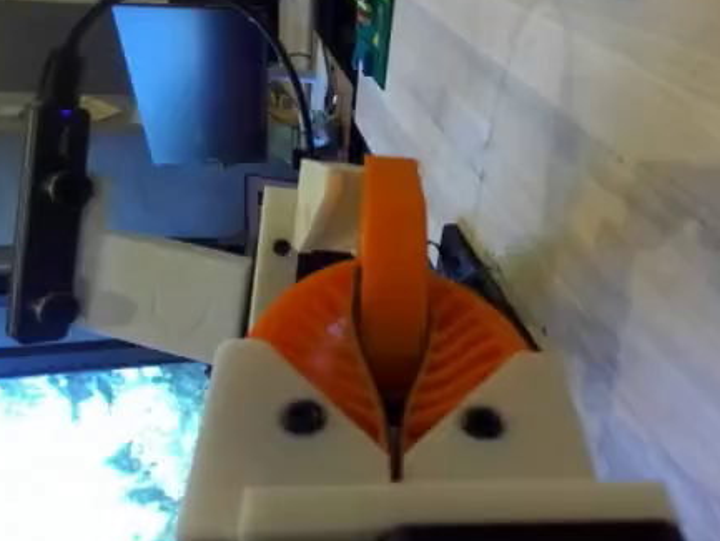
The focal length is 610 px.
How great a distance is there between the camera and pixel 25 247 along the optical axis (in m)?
0.312

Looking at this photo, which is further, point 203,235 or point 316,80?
point 203,235

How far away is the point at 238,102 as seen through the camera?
1794 mm

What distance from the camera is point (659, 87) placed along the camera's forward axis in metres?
0.283

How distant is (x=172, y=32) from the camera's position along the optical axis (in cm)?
154.0

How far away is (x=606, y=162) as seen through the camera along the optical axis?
32.8 cm

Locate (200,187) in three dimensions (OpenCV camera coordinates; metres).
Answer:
(-0.909, -0.477, 3.505)

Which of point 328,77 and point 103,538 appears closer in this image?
point 328,77

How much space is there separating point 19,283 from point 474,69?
366 millimetres

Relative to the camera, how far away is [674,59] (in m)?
0.272

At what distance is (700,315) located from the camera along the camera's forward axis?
26.6 centimetres

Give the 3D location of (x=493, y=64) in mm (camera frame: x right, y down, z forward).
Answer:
(102, -159, 459)

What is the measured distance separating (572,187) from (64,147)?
28.6 cm

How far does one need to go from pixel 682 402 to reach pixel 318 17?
1.851 meters

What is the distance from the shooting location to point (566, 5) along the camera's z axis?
35.6 centimetres

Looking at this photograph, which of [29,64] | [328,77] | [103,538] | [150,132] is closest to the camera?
[328,77]

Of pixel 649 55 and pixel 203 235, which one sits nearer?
pixel 649 55

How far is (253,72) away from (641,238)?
1559 millimetres

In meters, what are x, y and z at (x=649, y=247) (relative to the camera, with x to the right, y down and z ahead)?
(0.144, -0.012, 0.297)

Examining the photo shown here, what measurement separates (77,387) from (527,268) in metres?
3.555

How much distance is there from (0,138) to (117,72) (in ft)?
4.562

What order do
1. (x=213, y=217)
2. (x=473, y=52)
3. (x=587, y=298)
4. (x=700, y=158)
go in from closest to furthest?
(x=700, y=158)
(x=587, y=298)
(x=473, y=52)
(x=213, y=217)

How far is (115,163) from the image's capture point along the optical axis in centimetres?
335.0
